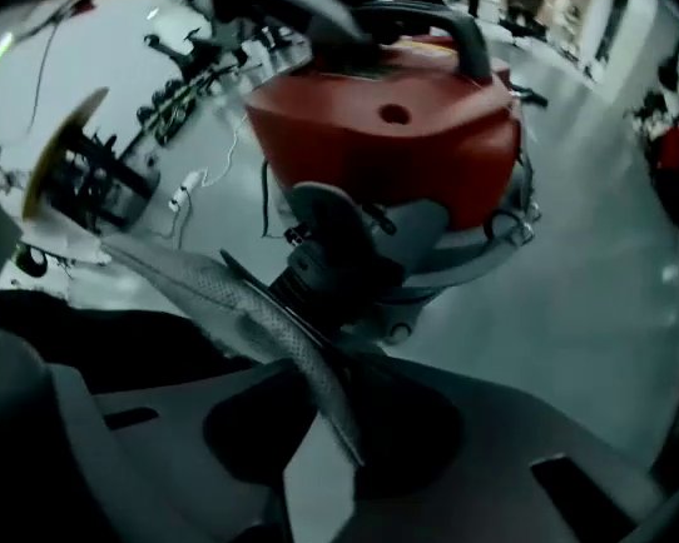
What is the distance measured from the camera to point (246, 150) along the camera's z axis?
786mm

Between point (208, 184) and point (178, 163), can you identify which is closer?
point (208, 184)

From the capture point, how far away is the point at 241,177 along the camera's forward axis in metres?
0.729

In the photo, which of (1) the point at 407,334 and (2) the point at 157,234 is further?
(2) the point at 157,234

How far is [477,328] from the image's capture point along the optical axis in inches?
16.42

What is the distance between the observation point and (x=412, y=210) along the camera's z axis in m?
0.112

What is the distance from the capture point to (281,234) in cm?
60.1

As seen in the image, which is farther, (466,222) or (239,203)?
(239,203)

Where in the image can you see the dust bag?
[244, 310]

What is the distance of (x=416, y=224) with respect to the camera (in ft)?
0.374

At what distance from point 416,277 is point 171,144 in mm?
2184

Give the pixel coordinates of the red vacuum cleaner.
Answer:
(395, 134)

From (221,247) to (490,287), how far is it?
2.907ft

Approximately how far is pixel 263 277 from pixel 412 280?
51.4 cm

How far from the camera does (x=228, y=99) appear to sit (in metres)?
1.127

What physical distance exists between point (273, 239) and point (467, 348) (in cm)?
64.7

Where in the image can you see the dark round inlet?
[333, 259]

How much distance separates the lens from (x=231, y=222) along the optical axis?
2.172ft

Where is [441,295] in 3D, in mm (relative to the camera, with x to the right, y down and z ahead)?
(263, 65, 457)

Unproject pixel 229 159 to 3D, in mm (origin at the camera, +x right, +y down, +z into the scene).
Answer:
(-563, -573, 794)
